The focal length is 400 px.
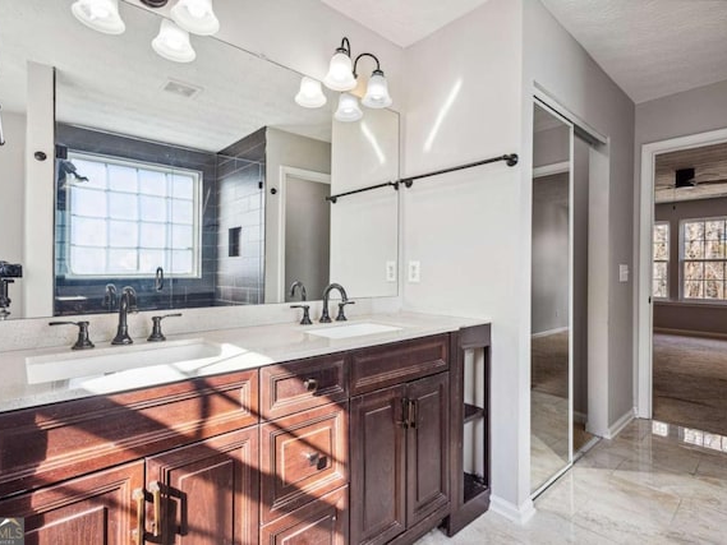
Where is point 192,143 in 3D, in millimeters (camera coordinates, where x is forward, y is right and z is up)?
(1660, -726, 546)

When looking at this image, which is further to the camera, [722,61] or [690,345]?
[690,345]

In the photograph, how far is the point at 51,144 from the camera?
4.37ft

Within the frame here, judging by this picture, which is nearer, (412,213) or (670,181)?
(412,213)

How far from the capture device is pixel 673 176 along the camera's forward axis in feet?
18.3

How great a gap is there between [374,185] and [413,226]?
0.34 m

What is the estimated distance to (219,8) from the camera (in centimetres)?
165

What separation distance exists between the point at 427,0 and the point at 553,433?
2.44 meters

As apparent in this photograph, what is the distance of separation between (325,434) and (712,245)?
865cm

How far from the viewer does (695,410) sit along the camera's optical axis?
348 centimetres

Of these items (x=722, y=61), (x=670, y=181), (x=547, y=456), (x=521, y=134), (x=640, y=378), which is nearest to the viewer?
(x=521, y=134)

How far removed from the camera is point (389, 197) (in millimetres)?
2436

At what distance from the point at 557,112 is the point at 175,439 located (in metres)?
2.43

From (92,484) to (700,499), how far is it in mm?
2763

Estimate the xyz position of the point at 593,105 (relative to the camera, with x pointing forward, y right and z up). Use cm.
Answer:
(267, 151, 110)

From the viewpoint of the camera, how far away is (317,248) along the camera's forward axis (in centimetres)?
215

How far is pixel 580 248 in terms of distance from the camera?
3.17m

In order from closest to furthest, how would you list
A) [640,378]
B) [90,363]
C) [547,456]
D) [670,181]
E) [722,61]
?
1. [90,363]
2. [547,456]
3. [722,61]
4. [640,378]
5. [670,181]

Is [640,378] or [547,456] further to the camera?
[640,378]

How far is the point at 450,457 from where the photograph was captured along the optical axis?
1.80m

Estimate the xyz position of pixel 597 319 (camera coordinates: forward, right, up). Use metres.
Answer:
(2.96, 1.70, -0.34)

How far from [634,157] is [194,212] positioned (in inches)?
137

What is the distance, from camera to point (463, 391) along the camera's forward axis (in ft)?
6.14
